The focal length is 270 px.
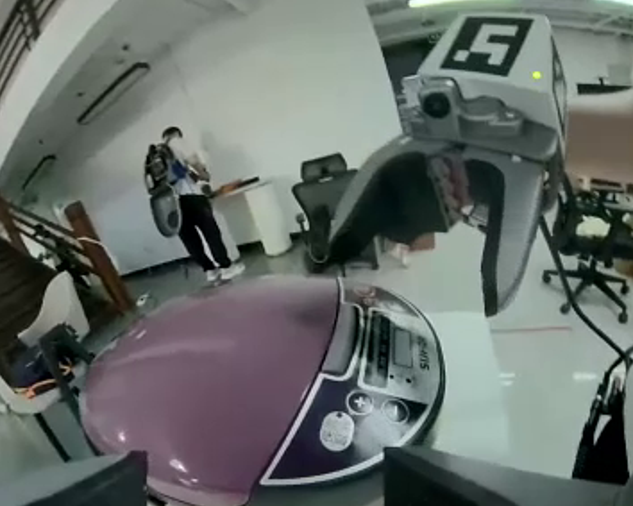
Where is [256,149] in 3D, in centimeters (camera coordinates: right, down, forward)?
(-59.1, -110.4, 280.4)

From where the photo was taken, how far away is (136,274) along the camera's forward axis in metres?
3.679

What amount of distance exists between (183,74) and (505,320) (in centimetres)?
358.2

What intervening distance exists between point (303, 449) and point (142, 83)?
148.02 inches

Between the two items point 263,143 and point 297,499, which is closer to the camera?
point 297,499

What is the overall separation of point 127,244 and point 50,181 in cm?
178.0

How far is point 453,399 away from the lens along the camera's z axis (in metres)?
0.340

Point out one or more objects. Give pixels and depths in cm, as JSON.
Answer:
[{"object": "staircase", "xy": [24, 261], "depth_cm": 230.5}]

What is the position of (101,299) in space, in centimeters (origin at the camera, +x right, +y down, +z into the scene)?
(-247.3, 42.6, 248.0)

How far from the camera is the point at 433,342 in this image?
0.187 meters

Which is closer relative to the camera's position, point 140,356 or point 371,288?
point 140,356

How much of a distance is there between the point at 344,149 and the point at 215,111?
4.544 ft

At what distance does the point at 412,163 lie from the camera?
196 mm

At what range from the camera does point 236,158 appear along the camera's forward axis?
2.868 metres

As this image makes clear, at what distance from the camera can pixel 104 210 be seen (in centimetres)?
327.3

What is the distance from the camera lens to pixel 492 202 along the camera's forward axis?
0.143 metres

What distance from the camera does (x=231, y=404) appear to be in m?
0.134

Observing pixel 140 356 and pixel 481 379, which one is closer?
pixel 140 356
